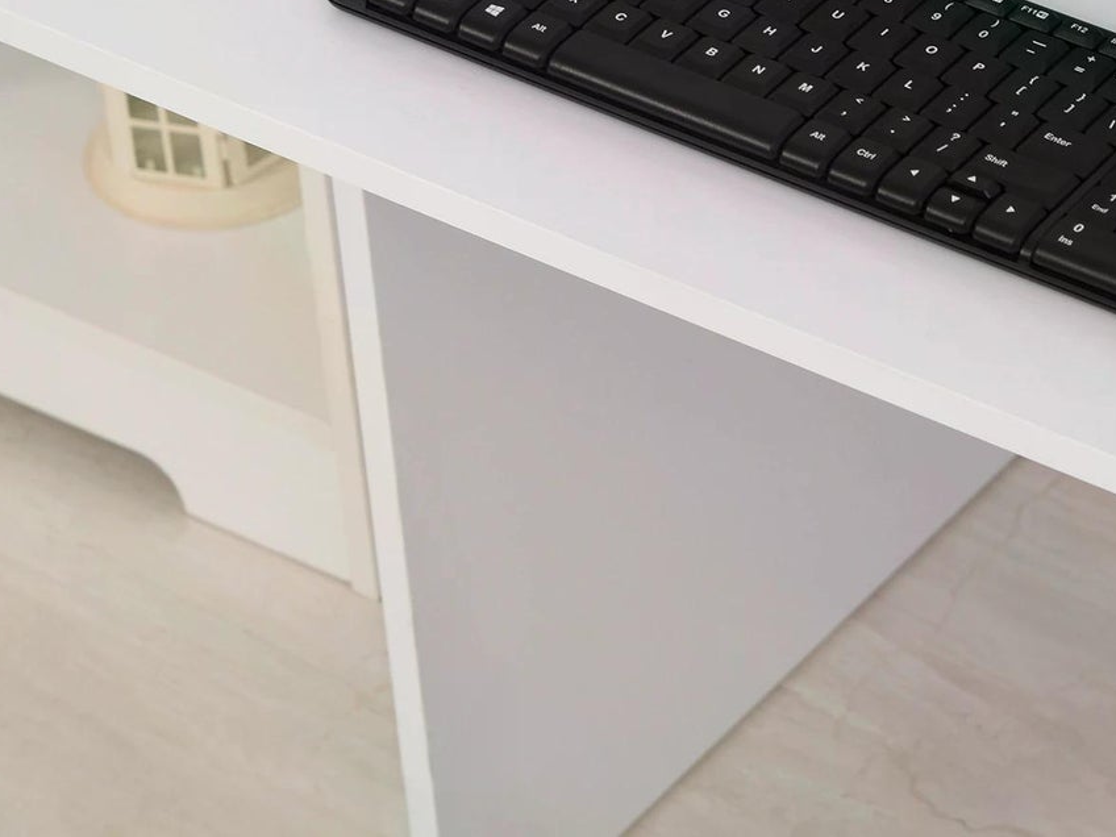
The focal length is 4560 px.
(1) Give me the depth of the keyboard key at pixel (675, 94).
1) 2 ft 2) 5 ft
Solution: 2
